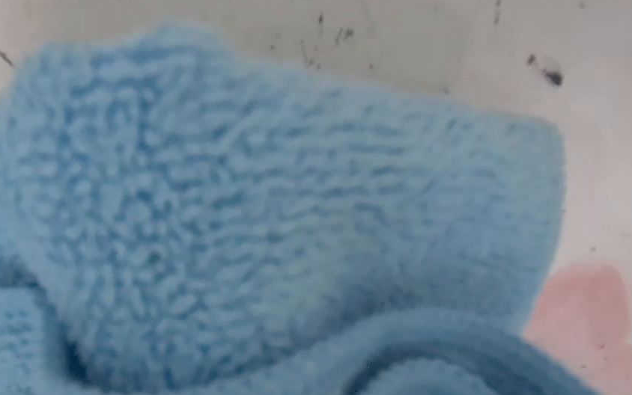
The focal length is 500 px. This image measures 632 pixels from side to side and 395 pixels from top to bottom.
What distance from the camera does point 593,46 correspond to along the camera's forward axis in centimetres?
13.0

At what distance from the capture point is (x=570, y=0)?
0.416 ft

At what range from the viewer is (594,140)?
5.35 inches

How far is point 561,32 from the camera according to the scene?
0.128 meters

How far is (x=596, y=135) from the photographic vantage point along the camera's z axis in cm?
13.6

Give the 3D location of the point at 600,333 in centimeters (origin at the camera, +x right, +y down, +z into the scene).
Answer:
(7.7, 3.6, 15.1)

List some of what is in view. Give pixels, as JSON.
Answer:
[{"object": "bunched blue cloth", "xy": [240, 307]}]

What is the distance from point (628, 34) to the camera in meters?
0.130

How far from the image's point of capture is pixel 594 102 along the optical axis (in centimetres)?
13.3

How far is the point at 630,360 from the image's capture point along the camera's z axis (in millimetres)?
155
